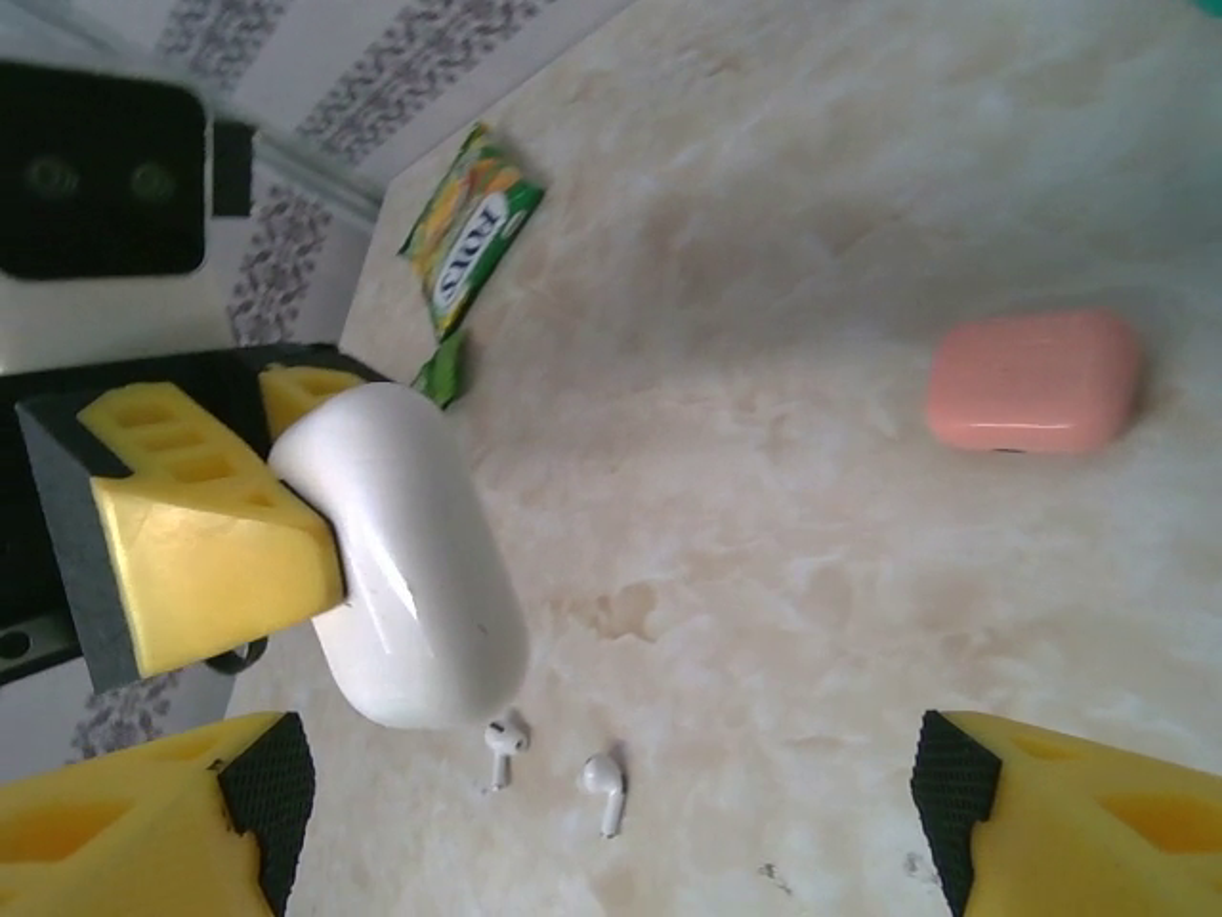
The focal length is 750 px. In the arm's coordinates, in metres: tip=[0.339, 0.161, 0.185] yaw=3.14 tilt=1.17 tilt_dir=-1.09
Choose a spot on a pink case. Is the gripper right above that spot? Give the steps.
Pink case: pixel (1024, 383)
Spot straight below the gripper: (1092, 813)
Gap right in the image ≈ 0.022 m (measured parallel to the ground, though from here the point appears left of the landing spot)
Gap up in the image ≈ 0.116 m
Image right, in the arm's axes = (cos(yaw), sin(yaw)) = (cos(3.14), sin(3.14)) = (-1.000, 0.002)
Image up, in the arm's axes = (-sin(yaw), cos(yaw)) = (-0.002, -1.000)
Move = gap right * image right + gap up * image up = 0.022 * (-1.000, 0.002) + 0.116 * (-0.002, -1.000) = (-0.022, -0.116) m
Target = tip + move = (0.339, 0.161) + (-0.022, -0.116) = (0.317, 0.045) m
Distance to move = sqrt((-0.022)^2 + (-0.116)^2) = 0.118 m
Lined up (within 0.02 m)? 0.118 >= 0.02, so no
